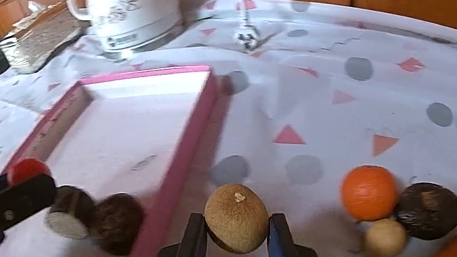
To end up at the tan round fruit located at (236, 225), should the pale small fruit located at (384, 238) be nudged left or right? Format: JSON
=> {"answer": "left"}
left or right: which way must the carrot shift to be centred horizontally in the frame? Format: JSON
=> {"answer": "left"}
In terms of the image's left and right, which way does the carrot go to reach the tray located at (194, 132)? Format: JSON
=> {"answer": "left"}
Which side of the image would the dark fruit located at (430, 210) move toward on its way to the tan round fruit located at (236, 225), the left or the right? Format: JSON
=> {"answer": "left"}
